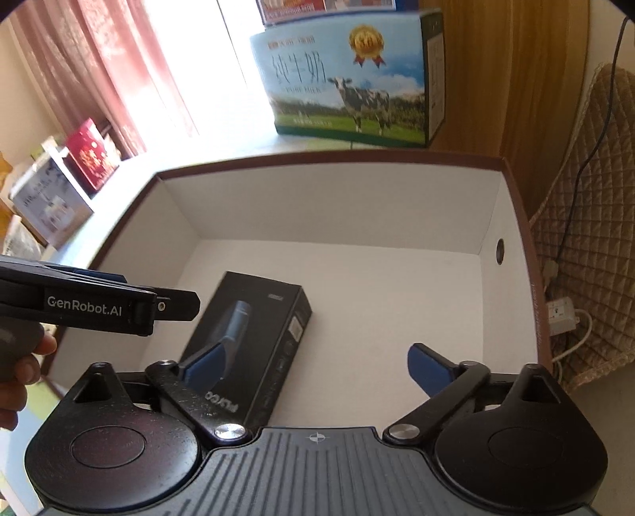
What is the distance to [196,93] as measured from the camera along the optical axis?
120.6 cm

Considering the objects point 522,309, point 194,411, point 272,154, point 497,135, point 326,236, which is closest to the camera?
point 194,411

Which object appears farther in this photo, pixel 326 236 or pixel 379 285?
pixel 326 236

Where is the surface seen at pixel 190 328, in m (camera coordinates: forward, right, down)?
(0.291, -0.133, 0.056)

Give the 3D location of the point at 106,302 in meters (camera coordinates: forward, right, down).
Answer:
(0.108, -0.093, 0.012)

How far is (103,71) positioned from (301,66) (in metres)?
1.473

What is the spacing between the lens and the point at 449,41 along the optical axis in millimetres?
361

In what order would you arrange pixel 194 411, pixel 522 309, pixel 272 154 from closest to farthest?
1. pixel 194 411
2. pixel 522 309
3. pixel 272 154

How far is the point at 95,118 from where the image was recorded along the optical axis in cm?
123.4

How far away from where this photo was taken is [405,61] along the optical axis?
273 mm

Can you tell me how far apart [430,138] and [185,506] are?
0.441 metres

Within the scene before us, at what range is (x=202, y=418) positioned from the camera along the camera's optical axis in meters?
0.061

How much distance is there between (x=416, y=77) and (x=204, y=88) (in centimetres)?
139.4

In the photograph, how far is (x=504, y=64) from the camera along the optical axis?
0.364 metres

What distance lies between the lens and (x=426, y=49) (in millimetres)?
252

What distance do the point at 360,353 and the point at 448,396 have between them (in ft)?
0.572

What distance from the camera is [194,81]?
1.163m

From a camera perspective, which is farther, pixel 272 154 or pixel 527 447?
pixel 272 154

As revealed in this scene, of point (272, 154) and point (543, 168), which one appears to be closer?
point (272, 154)

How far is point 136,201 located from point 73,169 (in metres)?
0.472

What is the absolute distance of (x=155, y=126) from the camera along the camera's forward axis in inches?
52.13

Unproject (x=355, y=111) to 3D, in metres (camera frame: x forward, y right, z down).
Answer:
(0.373, 0.055, -0.231)

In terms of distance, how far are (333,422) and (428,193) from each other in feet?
0.643
